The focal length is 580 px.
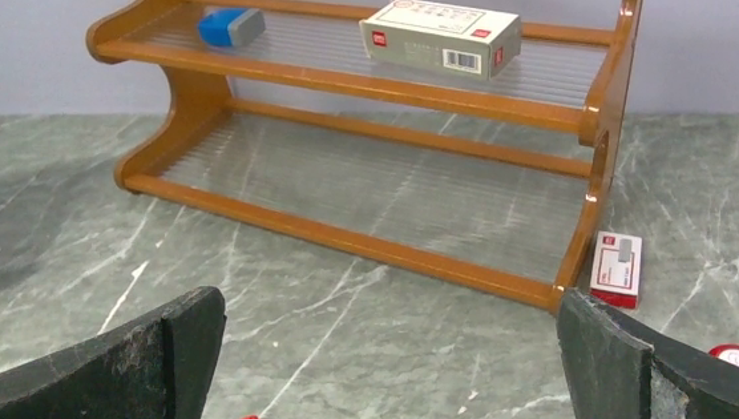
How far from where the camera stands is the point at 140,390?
4.20 inches

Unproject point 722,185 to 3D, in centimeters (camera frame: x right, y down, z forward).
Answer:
(34.5, -2.4, 53.8)

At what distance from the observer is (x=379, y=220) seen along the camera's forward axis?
57.0 cm

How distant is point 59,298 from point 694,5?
687mm

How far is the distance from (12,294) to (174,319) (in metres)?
0.534

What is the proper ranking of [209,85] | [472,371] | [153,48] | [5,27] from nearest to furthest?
[472,371] → [153,48] → [209,85] → [5,27]

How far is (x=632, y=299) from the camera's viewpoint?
1.439ft

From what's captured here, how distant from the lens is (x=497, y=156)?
1.992 feet

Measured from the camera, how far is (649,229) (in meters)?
0.507

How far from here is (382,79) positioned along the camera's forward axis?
1.515 ft

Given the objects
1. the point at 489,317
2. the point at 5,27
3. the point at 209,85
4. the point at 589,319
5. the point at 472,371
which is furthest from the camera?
the point at 5,27

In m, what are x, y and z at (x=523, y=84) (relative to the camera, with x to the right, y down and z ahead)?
(0.115, -0.093, 0.426)

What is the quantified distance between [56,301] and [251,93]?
13.38 inches

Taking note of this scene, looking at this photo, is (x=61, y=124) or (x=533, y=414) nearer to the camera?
(x=533, y=414)

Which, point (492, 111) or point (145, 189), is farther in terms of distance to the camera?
point (145, 189)

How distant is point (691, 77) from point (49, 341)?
2.271ft

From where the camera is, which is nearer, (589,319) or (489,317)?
(589,319)

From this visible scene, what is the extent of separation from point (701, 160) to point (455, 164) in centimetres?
25.4

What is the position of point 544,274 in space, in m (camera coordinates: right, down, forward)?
(0.150, 0.056, 0.482)

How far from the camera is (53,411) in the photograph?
0.084 metres

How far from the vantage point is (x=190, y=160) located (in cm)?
70.2

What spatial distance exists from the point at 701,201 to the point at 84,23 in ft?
2.428

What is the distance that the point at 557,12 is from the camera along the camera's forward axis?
2.005ft
